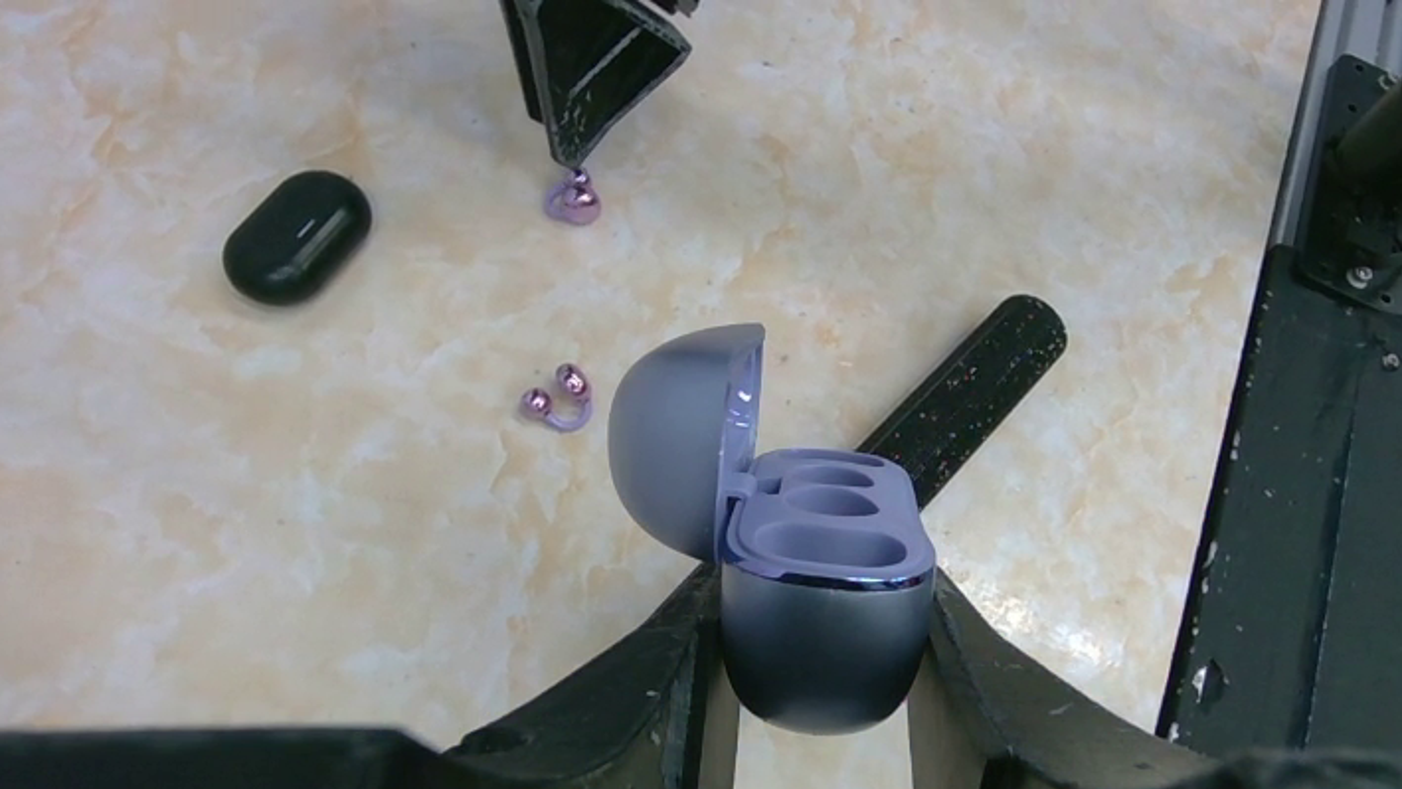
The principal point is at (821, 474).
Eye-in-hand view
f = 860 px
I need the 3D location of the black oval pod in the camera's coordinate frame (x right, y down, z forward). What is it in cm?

(-21.8, -9.9, 35.3)

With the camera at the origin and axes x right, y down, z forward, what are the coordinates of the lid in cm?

(-1.6, -1.0, 10.6)

